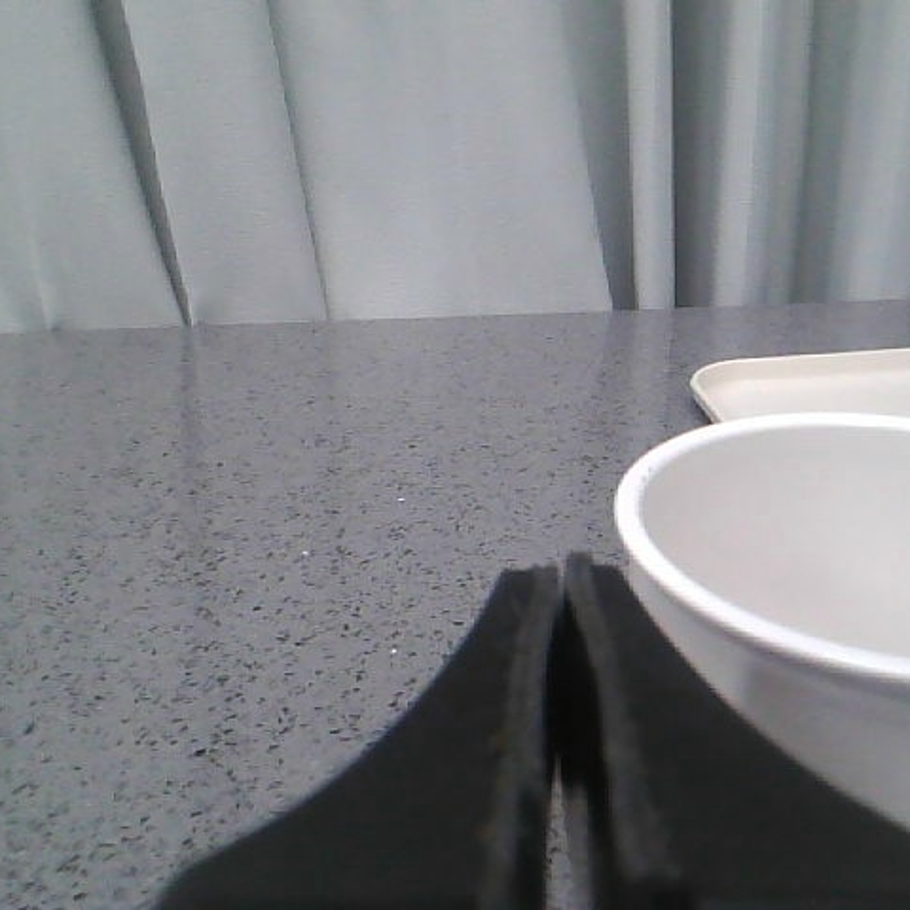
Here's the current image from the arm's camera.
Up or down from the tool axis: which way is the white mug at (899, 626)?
down

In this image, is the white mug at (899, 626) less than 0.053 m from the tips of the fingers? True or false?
false

